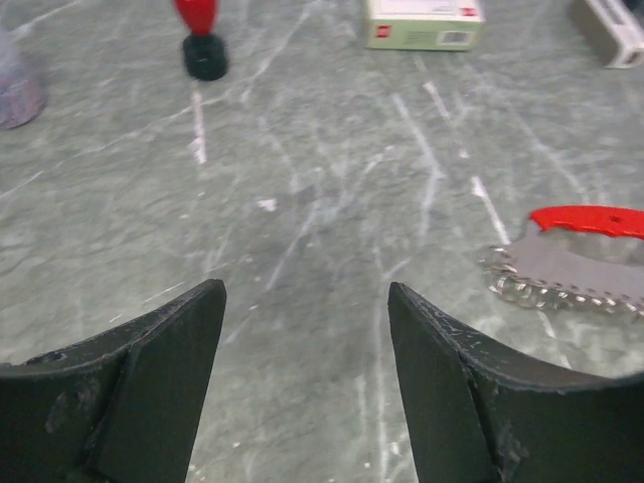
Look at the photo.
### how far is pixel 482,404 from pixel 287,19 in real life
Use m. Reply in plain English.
Roughly 0.431 meters.

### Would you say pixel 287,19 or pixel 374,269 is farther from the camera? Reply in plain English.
Pixel 287,19 is the farther one.

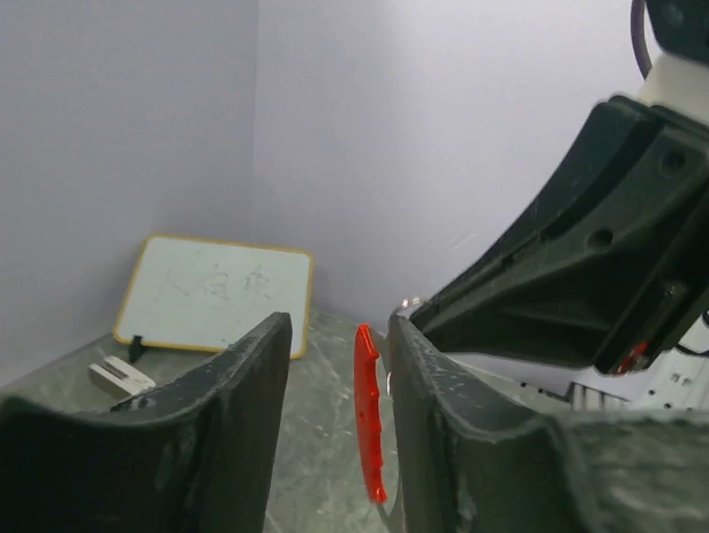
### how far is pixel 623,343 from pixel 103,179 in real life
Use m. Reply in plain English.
Roughly 0.722 meters.

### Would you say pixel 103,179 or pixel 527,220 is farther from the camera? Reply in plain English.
Pixel 103,179 is the farther one.

